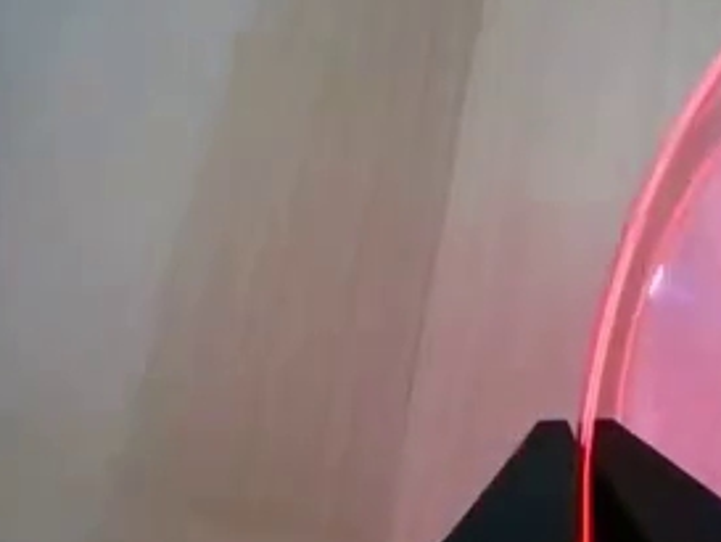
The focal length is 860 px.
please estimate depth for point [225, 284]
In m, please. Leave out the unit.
0.14
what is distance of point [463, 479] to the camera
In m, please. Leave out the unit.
0.15
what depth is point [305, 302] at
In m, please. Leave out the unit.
0.15
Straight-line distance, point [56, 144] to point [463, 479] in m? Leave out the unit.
0.09
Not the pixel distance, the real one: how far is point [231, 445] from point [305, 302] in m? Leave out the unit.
0.03
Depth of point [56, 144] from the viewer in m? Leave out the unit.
0.14
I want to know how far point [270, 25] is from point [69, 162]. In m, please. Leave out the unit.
0.04
